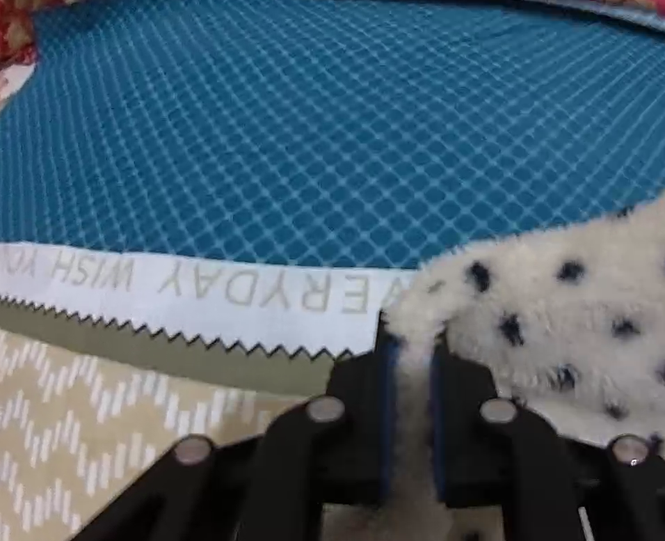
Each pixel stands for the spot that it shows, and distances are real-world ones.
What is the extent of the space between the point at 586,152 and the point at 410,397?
0.19 meters

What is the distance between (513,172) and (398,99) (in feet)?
0.27

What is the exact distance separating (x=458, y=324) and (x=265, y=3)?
1.064 feet

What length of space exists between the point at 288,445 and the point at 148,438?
0.383 ft

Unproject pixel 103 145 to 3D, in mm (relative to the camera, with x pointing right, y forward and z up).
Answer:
(-159, 255, 79)

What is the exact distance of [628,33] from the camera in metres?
0.26

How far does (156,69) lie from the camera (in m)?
0.29

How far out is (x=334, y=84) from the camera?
0.826 ft

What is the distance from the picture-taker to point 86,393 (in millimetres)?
171

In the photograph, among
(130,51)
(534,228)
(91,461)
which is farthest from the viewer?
(130,51)

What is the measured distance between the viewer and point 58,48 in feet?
1.07

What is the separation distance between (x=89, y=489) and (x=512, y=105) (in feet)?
0.99

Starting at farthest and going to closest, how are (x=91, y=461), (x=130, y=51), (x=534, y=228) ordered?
(x=130, y=51) > (x=534, y=228) > (x=91, y=461)

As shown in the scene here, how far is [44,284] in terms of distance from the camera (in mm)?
205

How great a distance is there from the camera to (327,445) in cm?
7.9

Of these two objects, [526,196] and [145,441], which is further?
[526,196]

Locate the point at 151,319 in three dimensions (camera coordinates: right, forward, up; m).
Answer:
(-0.085, 0.187, -0.024)

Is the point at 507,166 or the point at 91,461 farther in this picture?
the point at 507,166

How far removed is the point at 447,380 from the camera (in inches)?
3.62

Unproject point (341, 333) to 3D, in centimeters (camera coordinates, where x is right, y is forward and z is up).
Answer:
(0.3, 17.4, -2.5)

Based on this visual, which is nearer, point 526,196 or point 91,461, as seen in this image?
point 91,461

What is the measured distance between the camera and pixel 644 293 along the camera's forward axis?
8.4 centimetres

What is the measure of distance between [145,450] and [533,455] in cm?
15.3
